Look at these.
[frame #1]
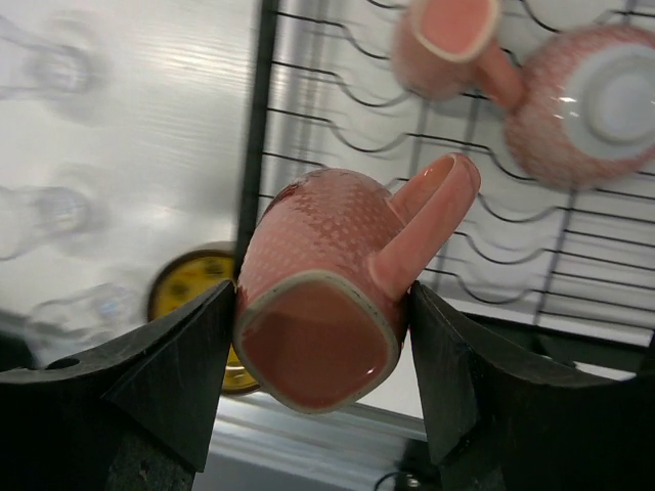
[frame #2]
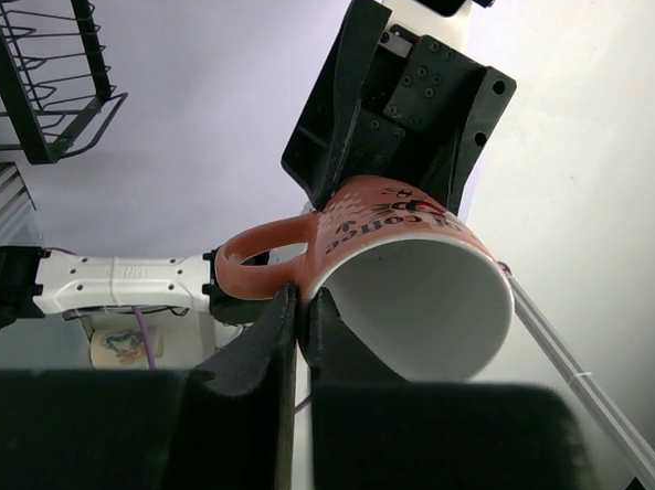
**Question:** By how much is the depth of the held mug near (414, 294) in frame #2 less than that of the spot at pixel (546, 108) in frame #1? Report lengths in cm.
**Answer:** 8.5 cm

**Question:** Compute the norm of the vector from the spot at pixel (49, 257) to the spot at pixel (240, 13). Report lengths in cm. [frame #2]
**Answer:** ~43.5 cm

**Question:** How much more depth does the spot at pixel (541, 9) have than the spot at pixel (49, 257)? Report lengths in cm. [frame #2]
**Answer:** ~23.7 cm

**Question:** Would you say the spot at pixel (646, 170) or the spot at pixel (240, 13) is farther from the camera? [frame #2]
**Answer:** The spot at pixel (646, 170)

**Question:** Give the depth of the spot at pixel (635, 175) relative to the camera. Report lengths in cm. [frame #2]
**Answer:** ~99.7 cm

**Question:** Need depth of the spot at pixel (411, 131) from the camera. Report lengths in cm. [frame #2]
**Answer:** ~25.4 cm

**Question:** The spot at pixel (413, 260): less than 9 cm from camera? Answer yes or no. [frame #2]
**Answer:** No

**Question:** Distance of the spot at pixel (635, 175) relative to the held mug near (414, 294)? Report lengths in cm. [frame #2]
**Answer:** ~107.9 cm

